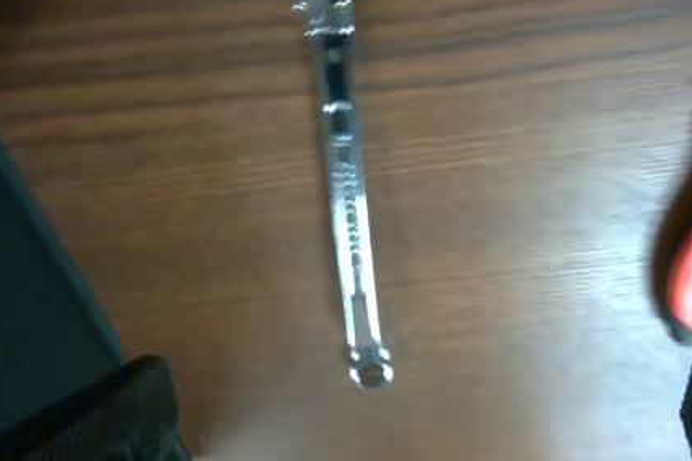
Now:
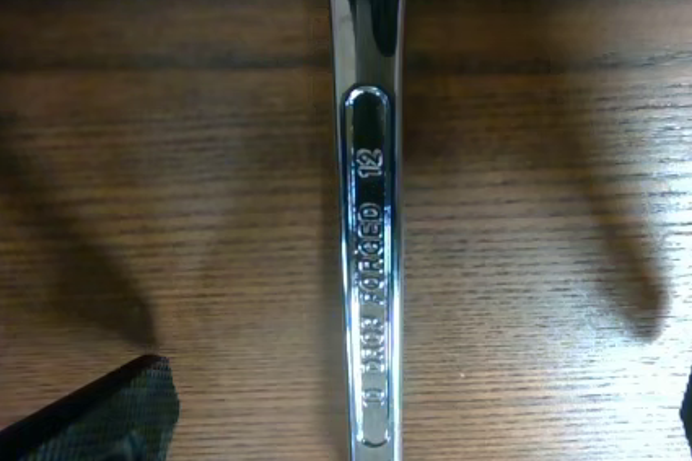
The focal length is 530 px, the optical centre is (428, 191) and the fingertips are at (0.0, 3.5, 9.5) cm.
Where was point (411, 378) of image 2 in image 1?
[379, 267]
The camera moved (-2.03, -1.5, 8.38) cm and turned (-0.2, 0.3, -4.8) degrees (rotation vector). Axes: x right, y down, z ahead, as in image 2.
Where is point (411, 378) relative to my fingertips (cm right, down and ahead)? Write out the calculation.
Same point in image 1: (379, 267)
Lens distortion: small
Without the rotation = (379, 267) rotated by (0.2, -0.3, 4.8) degrees = (370, 261)
Disparity in y = 261 - 378 = -117 px
Pixels from centre = 261 - 191 = 70 px
Depth = (focal length · move down - pixels from centre · move ahead) / disparity = (530 · (-1.5) - 70 · 8.38) / (-117) = (-795 - 586.6) / (-117) = -1381.6 / (-117) = 11.8 cm
Right of the camera = (x - centre x) · depth / focal length = (411 - 428) · 11.8 / 530 = -0.4 cm
Down from the camera = (y - centre y) · depth / focal length = (378 - 191) · 11.8 / 530 = 4.2 cm
From the fingertips = (right, down, depth) - fingertips = (-0.4, 4.2, 11.8) - (0.0, 3.5, 9.5) = (-0.4, 0.7, 2.3) cm
If I closed now, would that point be between the fingertips? no
